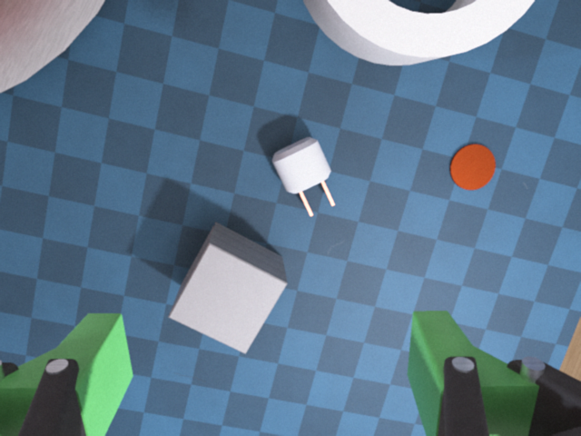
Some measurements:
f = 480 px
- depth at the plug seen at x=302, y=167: 24.4 centimetres
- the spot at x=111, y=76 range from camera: 24.8 centimetres
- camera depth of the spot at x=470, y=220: 28.0 centimetres
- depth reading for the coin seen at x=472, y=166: 27.1 centimetres
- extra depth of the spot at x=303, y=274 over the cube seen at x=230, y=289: 4.6 centimetres
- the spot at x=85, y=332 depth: 12.3 centimetres
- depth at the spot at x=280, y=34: 24.9 centimetres
